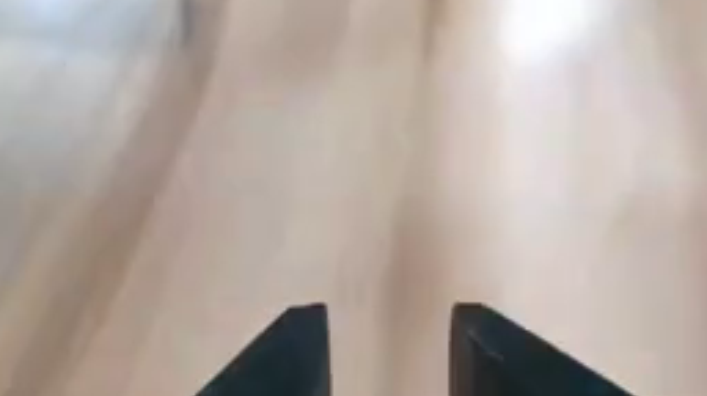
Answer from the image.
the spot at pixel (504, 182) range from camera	42 cm
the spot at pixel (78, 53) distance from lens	52 cm
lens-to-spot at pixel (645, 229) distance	40 cm
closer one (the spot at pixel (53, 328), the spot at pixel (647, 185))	The spot at pixel (53, 328)
